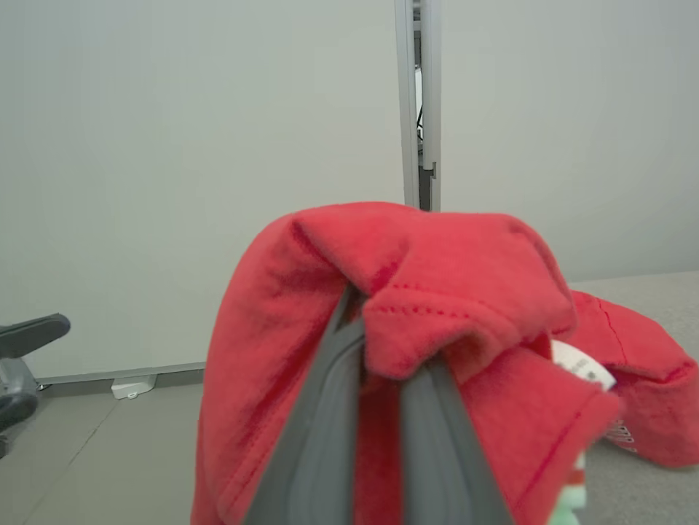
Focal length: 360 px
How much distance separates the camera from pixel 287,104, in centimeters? Approximately 67.2 centimeters
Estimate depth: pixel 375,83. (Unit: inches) Approximately 25.8 inches
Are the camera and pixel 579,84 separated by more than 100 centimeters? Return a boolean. False
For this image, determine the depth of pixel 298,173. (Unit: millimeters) Approximately 724 millimeters
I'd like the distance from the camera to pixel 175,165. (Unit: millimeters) Approximately 718 millimeters
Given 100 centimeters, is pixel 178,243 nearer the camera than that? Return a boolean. True
